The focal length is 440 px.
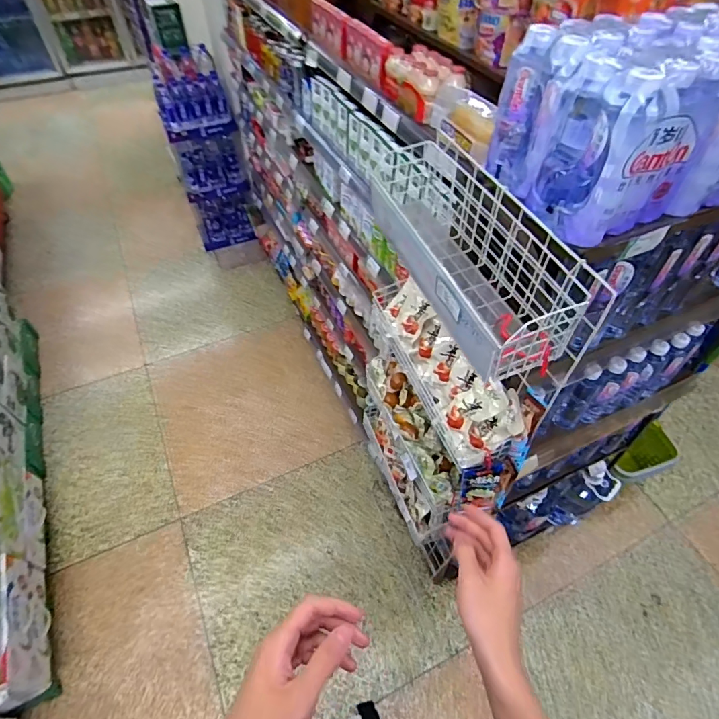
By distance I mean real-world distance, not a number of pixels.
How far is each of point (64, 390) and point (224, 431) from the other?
0.730 m

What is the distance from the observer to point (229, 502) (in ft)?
5.491

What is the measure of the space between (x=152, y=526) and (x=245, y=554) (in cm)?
36.2

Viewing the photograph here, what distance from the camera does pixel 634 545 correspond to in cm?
161.4

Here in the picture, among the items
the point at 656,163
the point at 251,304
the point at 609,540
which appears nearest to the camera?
the point at 656,163

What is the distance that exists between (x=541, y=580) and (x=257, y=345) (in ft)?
5.075

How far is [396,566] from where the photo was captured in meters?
1.553

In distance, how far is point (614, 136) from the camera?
0.441 m

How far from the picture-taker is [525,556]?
5.262 feet

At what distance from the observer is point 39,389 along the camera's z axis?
1.949 m

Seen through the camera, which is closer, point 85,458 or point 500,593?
point 500,593

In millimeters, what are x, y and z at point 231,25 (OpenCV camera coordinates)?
(-481, -1257, 1664)

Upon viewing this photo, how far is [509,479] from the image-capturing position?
0.741 meters

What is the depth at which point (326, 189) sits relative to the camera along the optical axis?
1346mm

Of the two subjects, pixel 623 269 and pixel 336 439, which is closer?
pixel 623 269

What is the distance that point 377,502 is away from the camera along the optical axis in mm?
1689

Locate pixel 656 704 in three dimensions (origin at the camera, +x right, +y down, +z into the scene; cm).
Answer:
(89.5, 103.9, 133.2)

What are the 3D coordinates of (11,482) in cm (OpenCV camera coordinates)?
(-110.1, 38.8, 140.1)

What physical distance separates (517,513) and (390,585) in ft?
1.642

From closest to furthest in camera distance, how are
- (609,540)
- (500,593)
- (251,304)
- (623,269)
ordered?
(500,593) → (623,269) → (609,540) → (251,304)

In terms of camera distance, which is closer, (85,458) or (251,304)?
(85,458)

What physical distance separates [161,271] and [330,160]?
1.601 metres

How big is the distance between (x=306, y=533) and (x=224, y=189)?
1816mm
